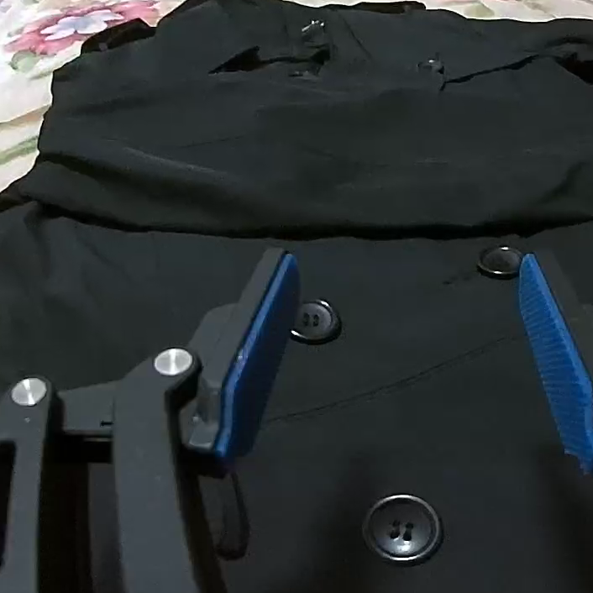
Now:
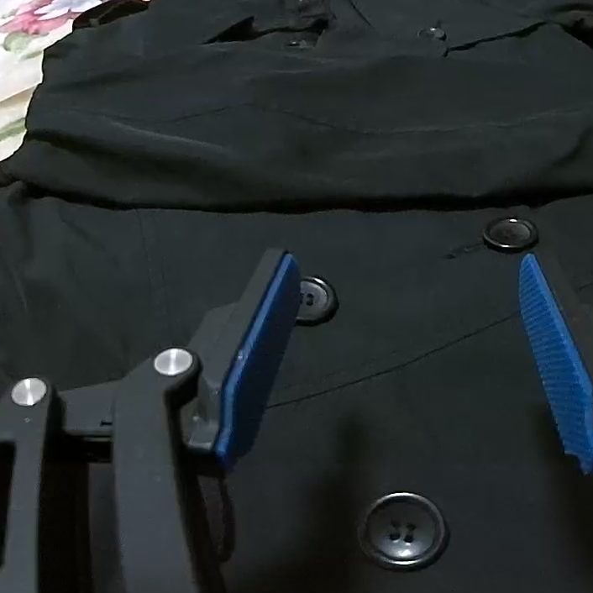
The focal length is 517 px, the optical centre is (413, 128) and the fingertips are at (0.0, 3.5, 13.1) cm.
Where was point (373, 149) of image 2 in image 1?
[374, 180]
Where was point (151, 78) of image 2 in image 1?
[161, 105]
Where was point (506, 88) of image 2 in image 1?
[501, 122]
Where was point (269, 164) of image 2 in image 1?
[276, 192]
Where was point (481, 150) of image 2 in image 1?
[477, 183]
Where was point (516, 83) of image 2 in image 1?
[510, 117]
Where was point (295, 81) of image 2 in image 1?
[300, 112]
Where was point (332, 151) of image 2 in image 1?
[335, 181]
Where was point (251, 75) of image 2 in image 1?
[257, 105]
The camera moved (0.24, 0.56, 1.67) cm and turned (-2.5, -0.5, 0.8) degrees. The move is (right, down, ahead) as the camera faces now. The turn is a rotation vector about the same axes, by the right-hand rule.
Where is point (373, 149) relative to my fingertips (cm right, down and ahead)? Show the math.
In image 1: (374, 180)
Lens distortion: small
Without the rotation = (374, 180) rotated by (2.5, 0.5, -0.8) degrees = (379, 158)
Parallax in y = 158 - 149 = 9 px, too small to triangulate
Depth by eye ≈ 26.3 cm
Right of the camera = (x - centre x) · depth / focal length = (373 - 413) · 26.3 / 517 = -2.0 cm
Down from the camera = (y - centre y) · depth / focal length = (149 - 128) · 26.3 / 517 = 1.1 cm
From the fingertips = (right, down, depth) - fingertips = (-2.0, 1.1, 26.3) - (0.0, 3.5, 13.1) = (-2.0, -2.4, 13.2) cm
Between the fingers? no
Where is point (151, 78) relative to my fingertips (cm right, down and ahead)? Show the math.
In image 1: (161, 105)
Lens distortion: too large to triangulate
Depth by eye ≈ 30.6 cm
Right of the camera ≈ -17.1 cm
Down from the camera ≈ -3.3 cm
From the fingertips = (right, down, depth) - fingertips = (-17.1, -3.3, 30.6) - (0.0, 3.5, 13.1) = (-17.1, -6.8, 17.5) cm
Between the fingers? no
